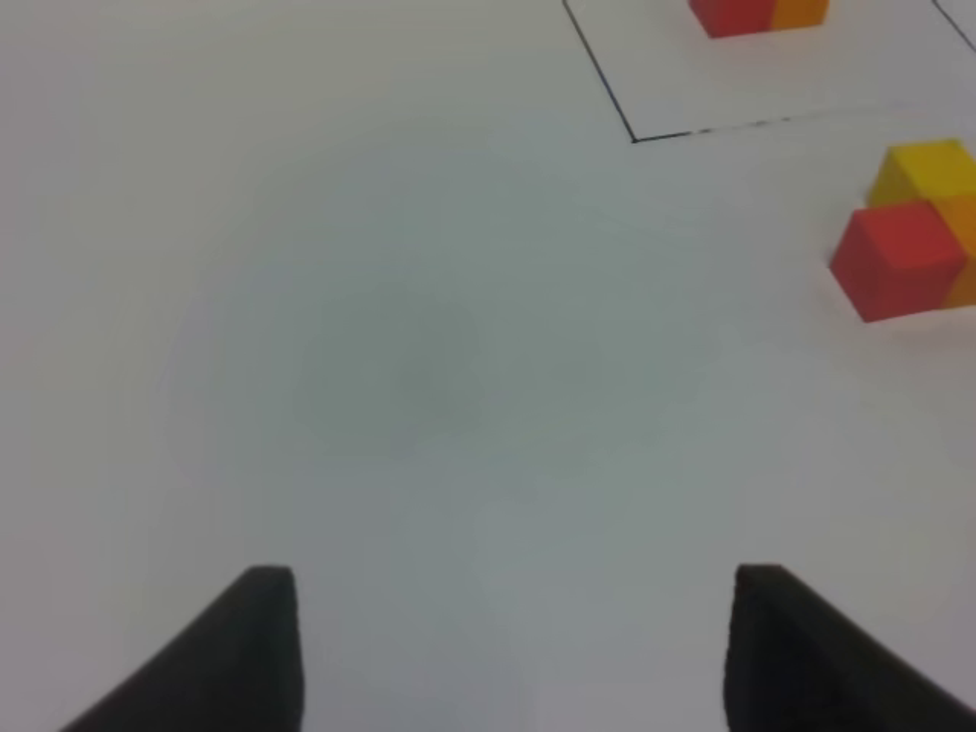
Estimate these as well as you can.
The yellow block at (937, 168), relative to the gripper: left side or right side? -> right
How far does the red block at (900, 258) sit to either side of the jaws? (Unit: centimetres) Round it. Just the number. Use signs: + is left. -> -19
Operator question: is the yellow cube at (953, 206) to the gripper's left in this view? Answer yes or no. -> No.
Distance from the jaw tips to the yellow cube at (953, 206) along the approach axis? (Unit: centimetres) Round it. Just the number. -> 35
